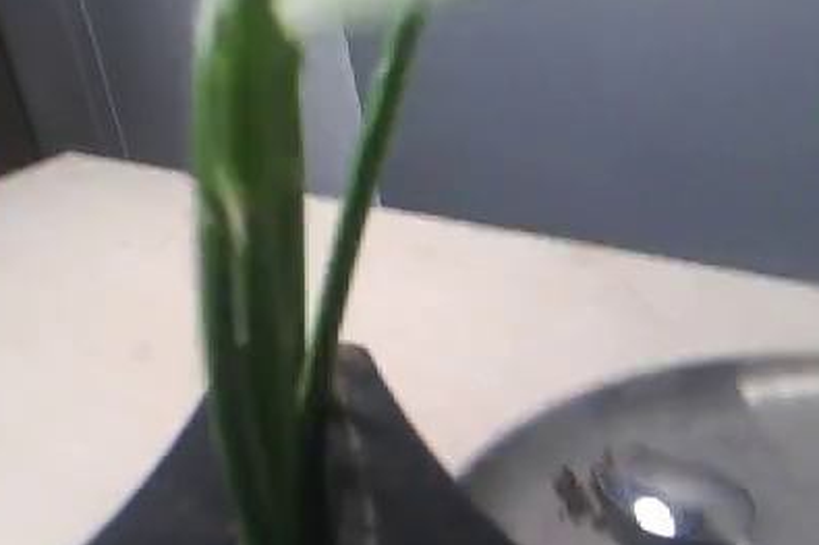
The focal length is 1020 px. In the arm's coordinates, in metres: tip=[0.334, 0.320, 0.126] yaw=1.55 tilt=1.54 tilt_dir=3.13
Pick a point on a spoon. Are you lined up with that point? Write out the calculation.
Spoon: pixel (685, 517)
Going straight down, the gripper lands: below the picture
Offset right in the picture ≈ 0.082 m
Offset up in the picture ≈ 0.145 m
Picture right, in the arm's axes = (cos(yaw), sin(yaw)) = (cos(1.55), sin(1.55)) = (0.021, 1.000)
Picture up, in the arm's axes = (-sin(yaw), cos(yaw)) = (-1.000, 0.021)
Move = offset right × picture right + offset up × picture up = 0.082 × (0.021, 1.000) + 0.145 × (-1.000, 0.021) = (-0.143, 0.085) m
New position = tip + move = (0.334, 0.320) + (-0.143, 0.085) = (0.191, 0.405) m
Distance to move = √((-0.143)² + 0.085²) = 0.166 m
Lined up (within 0.02 m)? 0.166 ≥ 0.02, so no
